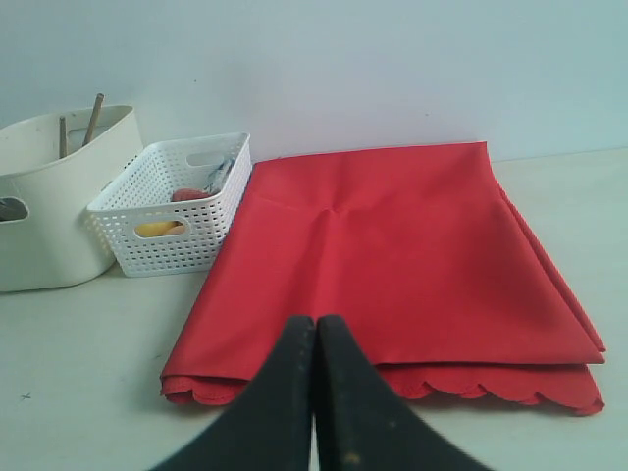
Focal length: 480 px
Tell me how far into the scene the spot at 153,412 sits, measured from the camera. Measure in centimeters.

~37cm

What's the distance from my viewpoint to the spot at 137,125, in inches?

~27in

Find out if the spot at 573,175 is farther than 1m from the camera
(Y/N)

N

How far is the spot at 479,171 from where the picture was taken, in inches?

~24in

